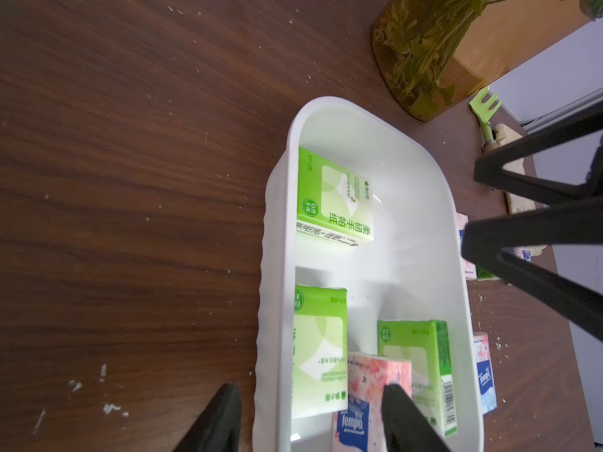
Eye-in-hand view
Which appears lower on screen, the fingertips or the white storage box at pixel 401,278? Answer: the fingertips
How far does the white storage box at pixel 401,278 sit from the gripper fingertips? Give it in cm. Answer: approx. 17.2 cm
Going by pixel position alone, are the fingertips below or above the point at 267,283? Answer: below
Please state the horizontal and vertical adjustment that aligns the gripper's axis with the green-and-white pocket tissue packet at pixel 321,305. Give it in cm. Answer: right by 0.2 cm, then down by 2.1 cm
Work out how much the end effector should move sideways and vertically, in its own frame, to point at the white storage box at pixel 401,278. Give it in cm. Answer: right by 8.1 cm, then down by 5.0 cm
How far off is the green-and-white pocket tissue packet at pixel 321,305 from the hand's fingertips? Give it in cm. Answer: approx. 7.4 cm
